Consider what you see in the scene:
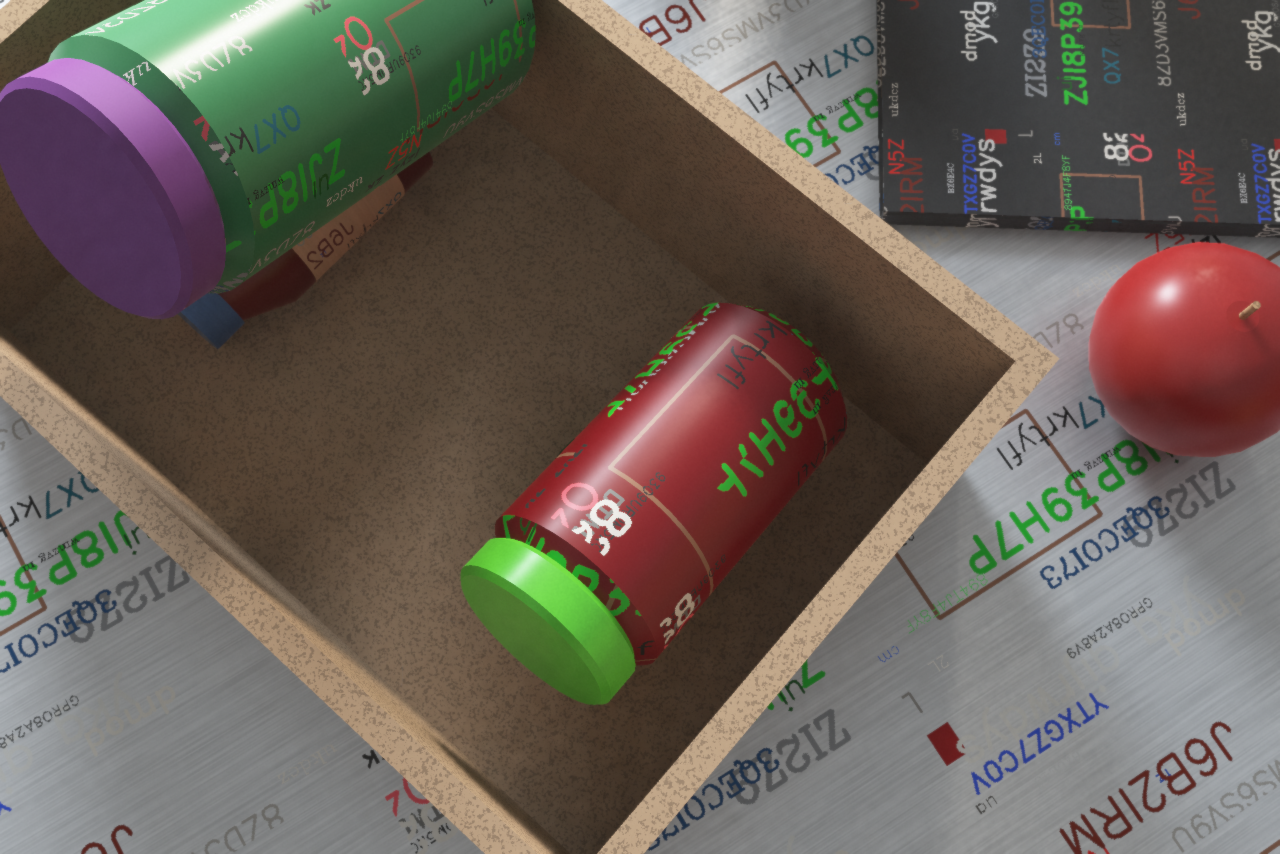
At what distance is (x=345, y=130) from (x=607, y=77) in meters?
0.101

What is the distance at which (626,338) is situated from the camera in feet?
1.660

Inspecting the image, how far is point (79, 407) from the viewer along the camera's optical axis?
0.442 meters

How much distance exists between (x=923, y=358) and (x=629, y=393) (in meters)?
0.091

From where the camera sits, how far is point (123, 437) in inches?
19.47

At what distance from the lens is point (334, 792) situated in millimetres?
465

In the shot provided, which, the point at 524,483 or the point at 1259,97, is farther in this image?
the point at 1259,97

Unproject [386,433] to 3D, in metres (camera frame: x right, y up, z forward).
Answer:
(-0.091, -0.002, 0.496)

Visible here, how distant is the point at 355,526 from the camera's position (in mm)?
486

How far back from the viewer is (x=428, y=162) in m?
0.500

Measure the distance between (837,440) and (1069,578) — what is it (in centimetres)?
11.2

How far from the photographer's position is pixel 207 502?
0.488 m

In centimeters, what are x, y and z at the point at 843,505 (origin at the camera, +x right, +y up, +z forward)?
(7.2, -2.8, 49.0)

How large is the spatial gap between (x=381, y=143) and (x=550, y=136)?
14.2 centimetres

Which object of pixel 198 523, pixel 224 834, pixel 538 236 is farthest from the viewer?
pixel 538 236

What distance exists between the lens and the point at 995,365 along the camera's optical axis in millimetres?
392

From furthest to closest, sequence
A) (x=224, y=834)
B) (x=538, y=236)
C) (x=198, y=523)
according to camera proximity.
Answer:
1. (x=538, y=236)
2. (x=224, y=834)
3. (x=198, y=523)

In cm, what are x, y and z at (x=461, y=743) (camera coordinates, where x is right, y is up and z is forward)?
(-6.0, -10.7, 46.7)

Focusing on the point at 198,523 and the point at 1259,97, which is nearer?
the point at 198,523

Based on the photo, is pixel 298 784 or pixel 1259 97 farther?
pixel 1259 97

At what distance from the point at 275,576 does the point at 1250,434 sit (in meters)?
0.331

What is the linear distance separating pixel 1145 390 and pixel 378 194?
269 millimetres

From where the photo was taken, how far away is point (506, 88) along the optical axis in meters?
0.422
